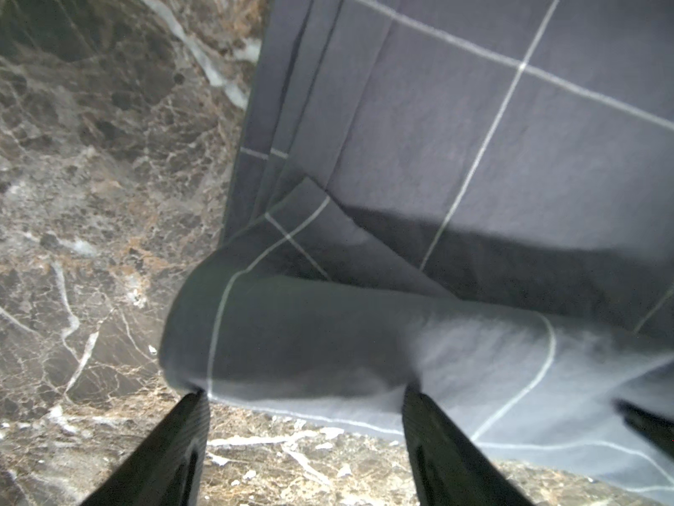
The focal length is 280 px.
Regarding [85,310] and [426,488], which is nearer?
[426,488]

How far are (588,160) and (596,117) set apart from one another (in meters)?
0.012

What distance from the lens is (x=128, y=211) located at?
0.336 feet

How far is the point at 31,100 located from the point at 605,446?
23.1cm

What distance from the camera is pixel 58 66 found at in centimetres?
8.3

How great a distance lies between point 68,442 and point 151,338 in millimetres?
93

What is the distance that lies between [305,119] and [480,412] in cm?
10.4

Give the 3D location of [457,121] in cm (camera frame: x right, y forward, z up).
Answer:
(3.7, 9.1, 3.8)

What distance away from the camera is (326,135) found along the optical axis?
9.2cm

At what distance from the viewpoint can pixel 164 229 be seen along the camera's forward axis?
0.348ft

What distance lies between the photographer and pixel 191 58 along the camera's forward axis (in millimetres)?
86

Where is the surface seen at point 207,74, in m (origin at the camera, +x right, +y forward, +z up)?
(-0.043, 0.088, 0.055)

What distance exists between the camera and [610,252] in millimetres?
107

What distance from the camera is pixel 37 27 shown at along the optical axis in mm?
79

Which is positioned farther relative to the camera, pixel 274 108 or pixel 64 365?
pixel 64 365

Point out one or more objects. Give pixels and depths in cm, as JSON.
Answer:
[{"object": "cloth", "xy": [522, 153], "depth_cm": 9.5}]

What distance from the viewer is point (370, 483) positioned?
0.170 metres
